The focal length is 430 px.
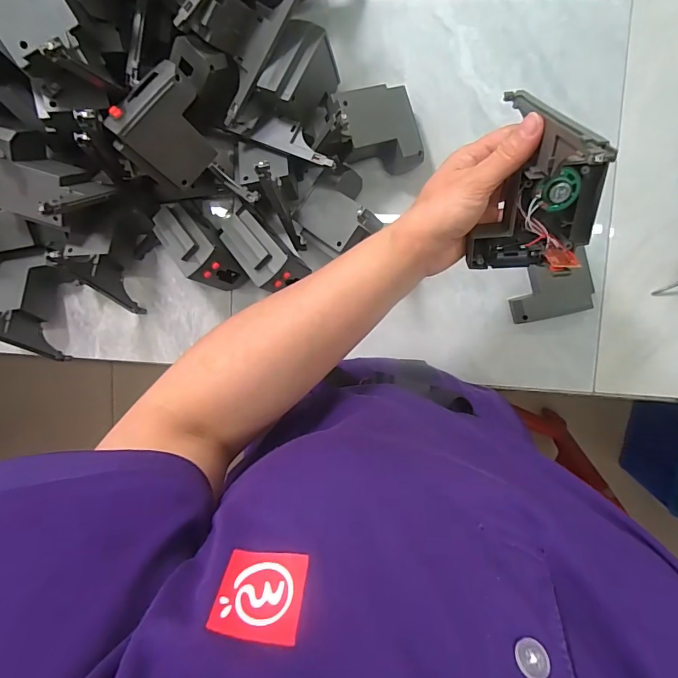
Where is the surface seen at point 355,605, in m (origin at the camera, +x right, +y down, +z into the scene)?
(0.006, 0.089, 0.155)

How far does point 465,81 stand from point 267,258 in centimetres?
27.5

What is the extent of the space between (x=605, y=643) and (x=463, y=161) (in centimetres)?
25.9

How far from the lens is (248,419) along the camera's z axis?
0.903ft

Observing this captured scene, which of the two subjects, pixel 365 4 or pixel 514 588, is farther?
pixel 365 4

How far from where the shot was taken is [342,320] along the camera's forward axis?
286 mm

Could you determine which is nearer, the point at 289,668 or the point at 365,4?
the point at 289,668

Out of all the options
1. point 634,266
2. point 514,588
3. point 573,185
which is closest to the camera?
point 514,588

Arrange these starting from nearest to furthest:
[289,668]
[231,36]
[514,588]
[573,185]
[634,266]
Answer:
[289,668], [514,588], [573,185], [231,36], [634,266]

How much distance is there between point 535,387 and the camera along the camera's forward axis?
47.0 centimetres

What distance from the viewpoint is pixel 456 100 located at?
0.424 metres

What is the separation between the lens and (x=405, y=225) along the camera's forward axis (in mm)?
284

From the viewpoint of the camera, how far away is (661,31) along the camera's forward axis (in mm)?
396

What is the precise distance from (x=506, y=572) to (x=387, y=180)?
37.8 centimetres

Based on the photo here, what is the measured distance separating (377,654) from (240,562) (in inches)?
2.12

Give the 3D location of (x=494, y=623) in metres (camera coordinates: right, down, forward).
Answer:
(0.055, 0.099, 0.162)

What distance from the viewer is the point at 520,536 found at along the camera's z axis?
0.193m

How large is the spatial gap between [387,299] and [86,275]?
29.7 cm

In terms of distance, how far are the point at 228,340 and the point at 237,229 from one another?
0.591 ft

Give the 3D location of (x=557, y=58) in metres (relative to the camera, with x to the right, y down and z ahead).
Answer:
(0.221, -0.286, 0.410)

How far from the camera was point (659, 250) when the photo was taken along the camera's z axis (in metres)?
0.436

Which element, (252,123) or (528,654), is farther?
(252,123)

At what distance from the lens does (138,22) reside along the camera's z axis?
1.117 ft
